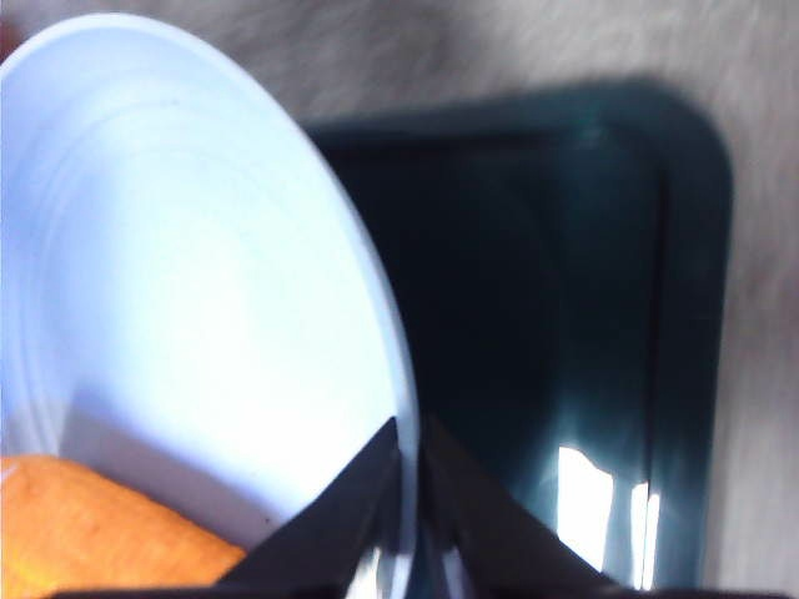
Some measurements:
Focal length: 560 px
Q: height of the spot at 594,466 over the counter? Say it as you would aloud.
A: zero inches
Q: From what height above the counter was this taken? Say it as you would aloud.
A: six inches
